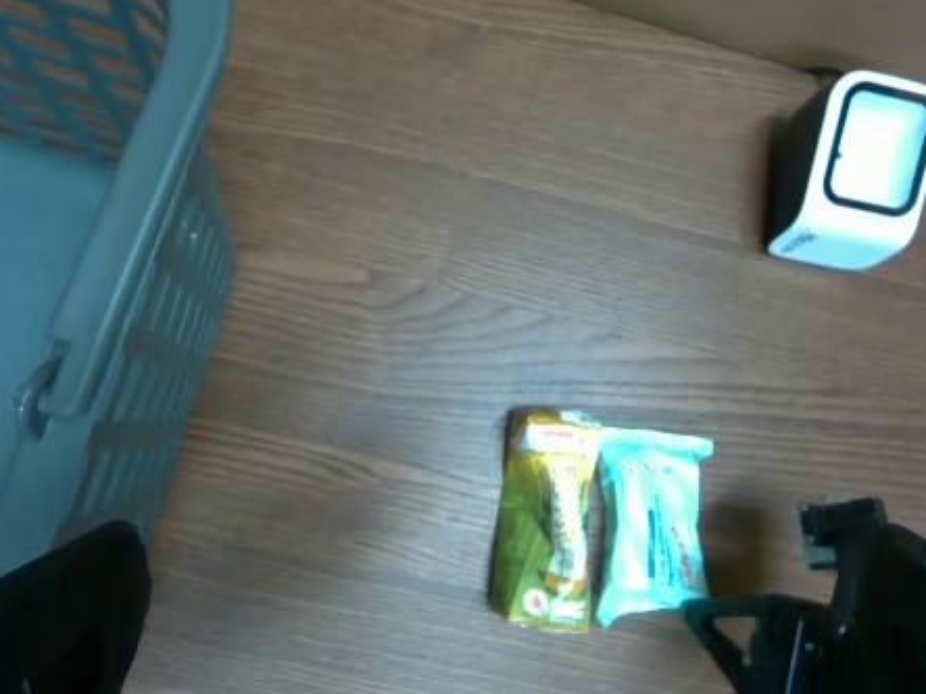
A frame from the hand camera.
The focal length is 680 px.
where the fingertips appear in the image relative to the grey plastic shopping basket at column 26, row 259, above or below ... below
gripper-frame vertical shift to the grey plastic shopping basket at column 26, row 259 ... 8 centimeters down
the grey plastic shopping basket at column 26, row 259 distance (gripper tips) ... 44 centimeters
